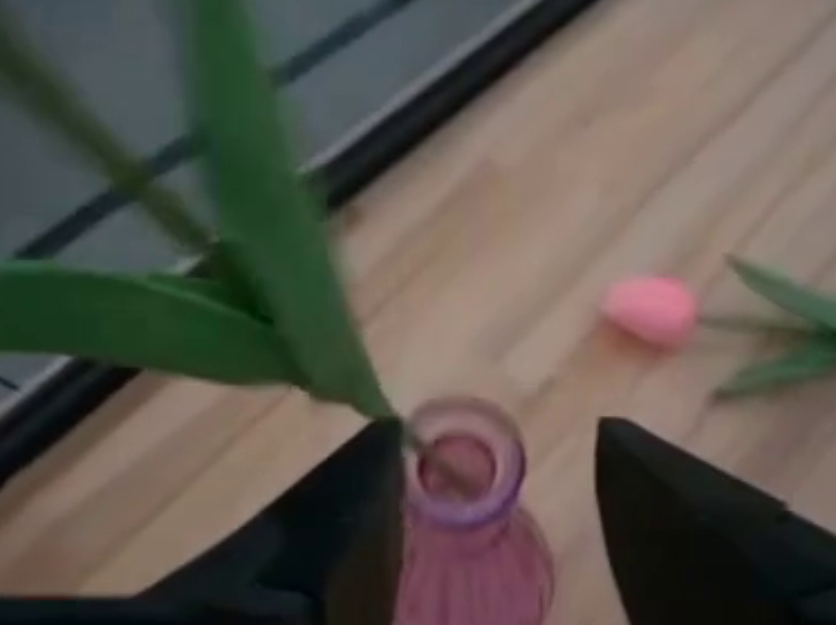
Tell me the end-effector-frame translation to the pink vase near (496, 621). Right 1.2 cm, down 14.9 cm, forward 13.1 cm
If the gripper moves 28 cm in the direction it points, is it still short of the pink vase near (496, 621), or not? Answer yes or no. No
